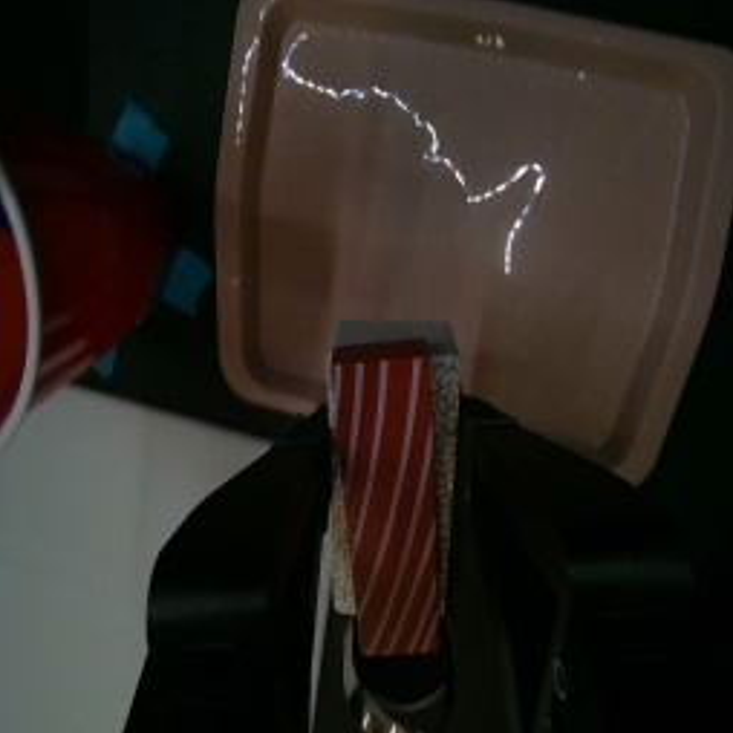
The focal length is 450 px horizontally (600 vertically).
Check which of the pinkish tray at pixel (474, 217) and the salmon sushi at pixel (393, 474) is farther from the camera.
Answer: the pinkish tray
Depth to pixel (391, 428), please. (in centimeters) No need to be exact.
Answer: 11 cm
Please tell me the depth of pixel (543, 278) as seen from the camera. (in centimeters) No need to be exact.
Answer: 20 cm
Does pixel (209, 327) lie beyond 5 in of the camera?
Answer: yes
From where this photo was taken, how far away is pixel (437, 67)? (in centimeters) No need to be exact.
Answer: 19 cm
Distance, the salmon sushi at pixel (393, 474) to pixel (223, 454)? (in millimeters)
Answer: 157 mm
